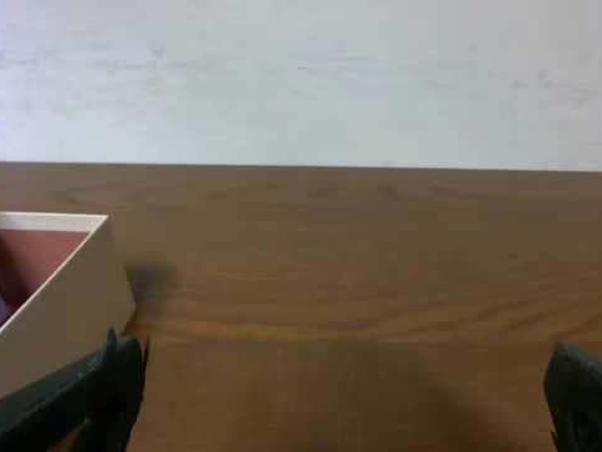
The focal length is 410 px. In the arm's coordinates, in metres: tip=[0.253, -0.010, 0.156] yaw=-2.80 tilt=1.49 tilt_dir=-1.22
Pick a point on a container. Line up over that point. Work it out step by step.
Container: at (59, 313)
Where the gripper would land: below the picture
Error right in the picture: about -0.172 m
Error up in the picture: about 0.117 m
Picture right, in the arm's axes = (cos(yaw), sin(yaw)) = (cos(-2.80), sin(-2.80)) = (-0.942, -0.335)
Picture up, in the arm's axes = (-sin(yaw), cos(yaw)) = (0.335, -0.942)
Move = error right * picture right + error up * picture up = -0.172 * (-0.942, -0.335) + 0.117 * (0.335, -0.942) = (0.201, -0.053) m
Goal = tip + move = (0.253, -0.010) + (0.201, -0.053) = (0.454, -0.063) m
Distance to move = sqrt(0.201^2 + (-0.053)^2) = 0.208 m
Lined up before moving (within 0.02 m)? 0.208 >= 0.02, so no
